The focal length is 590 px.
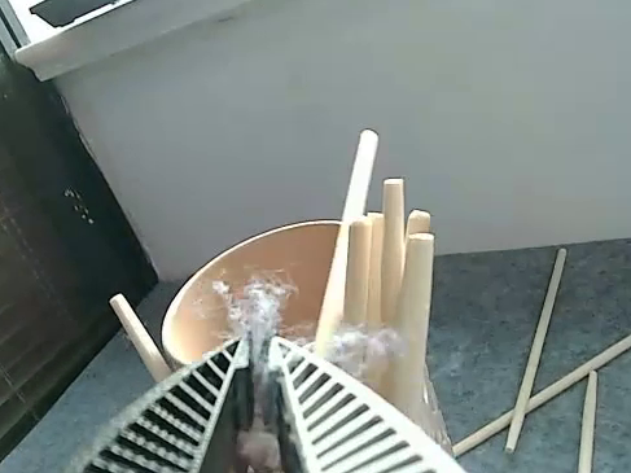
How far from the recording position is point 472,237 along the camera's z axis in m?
0.514

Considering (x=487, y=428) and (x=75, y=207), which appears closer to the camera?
(x=487, y=428)

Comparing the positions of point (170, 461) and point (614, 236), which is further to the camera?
point (614, 236)

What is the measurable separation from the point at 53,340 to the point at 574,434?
46.9 cm

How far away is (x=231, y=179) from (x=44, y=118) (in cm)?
21.1

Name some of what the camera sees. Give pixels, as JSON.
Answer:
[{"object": "paper cup", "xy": [248, 259]}]

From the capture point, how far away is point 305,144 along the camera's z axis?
51.9 centimetres

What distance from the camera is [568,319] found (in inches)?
16.33

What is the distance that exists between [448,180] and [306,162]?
0.405 feet

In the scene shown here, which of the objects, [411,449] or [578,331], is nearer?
[411,449]

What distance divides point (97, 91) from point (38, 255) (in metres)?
0.174

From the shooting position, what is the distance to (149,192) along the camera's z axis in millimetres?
602

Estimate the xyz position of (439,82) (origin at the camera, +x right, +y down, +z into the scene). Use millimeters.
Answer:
(93, -116, 455)

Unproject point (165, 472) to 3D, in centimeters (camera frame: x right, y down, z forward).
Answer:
(-2.3, 3.6, 8.7)

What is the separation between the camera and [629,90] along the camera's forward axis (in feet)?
1.379

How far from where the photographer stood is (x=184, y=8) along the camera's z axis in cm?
47.7

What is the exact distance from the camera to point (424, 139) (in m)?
0.483

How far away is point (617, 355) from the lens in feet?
1.238
